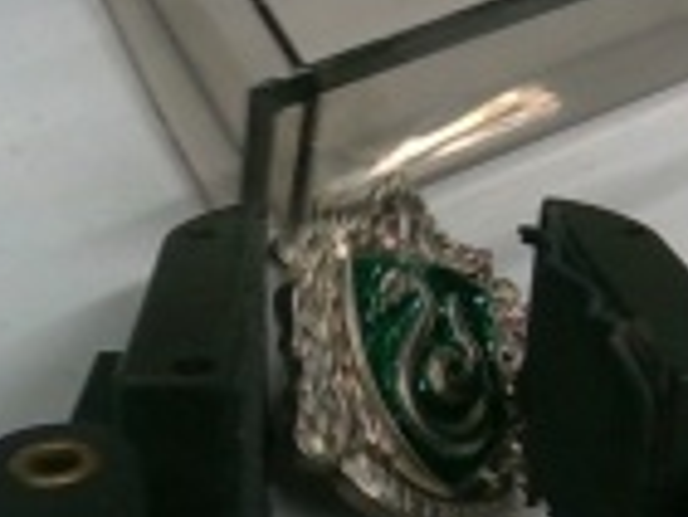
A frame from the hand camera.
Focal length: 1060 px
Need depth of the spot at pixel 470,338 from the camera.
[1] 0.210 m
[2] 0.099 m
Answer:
[2] 0.099 m
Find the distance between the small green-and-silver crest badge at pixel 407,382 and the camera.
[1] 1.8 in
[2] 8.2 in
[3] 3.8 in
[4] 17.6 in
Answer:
[3] 3.8 in
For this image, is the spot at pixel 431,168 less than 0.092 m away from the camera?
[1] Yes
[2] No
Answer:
[2] No
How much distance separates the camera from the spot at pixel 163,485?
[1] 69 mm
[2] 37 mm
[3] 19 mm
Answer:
[1] 69 mm
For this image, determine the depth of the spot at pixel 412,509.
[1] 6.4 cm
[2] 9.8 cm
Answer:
[2] 9.8 cm
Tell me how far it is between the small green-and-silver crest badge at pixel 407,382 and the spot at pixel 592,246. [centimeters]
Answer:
2.1 cm
